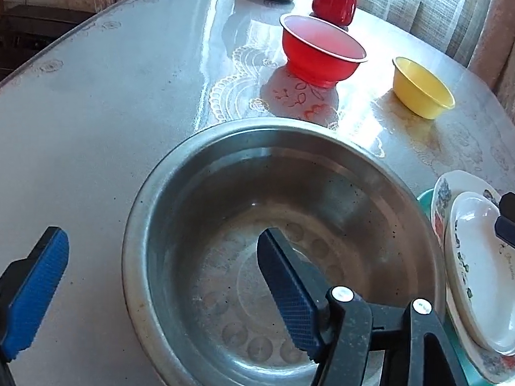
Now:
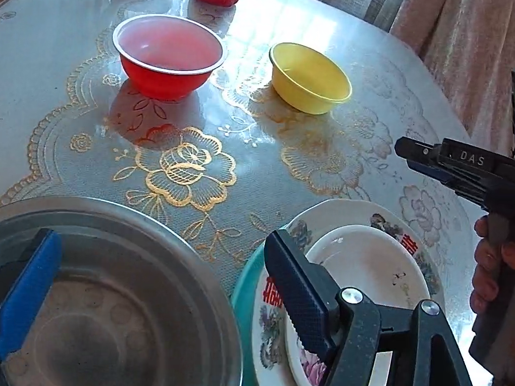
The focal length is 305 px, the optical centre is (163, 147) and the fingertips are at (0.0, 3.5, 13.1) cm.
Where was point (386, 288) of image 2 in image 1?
[495, 256]
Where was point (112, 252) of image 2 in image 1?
[321, 182]
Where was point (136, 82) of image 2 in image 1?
[297, 66]
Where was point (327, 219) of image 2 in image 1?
[459, 184]
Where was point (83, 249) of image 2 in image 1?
[291, 179]
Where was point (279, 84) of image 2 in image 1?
[401, 88]
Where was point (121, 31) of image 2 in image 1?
[285, 20]
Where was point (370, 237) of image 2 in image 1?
[486, 206]
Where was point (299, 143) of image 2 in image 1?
[420, 138]
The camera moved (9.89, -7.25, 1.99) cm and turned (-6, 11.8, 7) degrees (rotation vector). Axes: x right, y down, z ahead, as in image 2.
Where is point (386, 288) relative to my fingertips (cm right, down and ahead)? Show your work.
Match in image 1: (495, 256)
Lens distortion: too large to triangulate
Depth ≈ 18.3 cm
Right of the camera ≈ 18.7 cm
Down from the camera ≈ 11.8 cm
Offset = (right, down, depth) - fingertips = (18.7, 11.8, 18.3) - (0.0, 3.5, 13.1) = (18.7, 8.3, 5.2) cm
Would the fingertips close on that exact spot? no
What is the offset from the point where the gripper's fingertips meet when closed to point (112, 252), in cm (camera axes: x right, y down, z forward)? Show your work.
Match in image 1: (321, 182)
Lens distortion: too large to triangulate
Depth ≈ 17.2 cm
Right of the camera ≈ -3.0 cm
Down from the camera ≈ 6.2 cm
Offset = (right, down, depth) - fingertips = (-3.0, 6.2, 17.2) - (0.0, 3.5, 13.1) = (-3.0, 2.7, 4.1) cm
Would the fingertips close on that exact spot? no
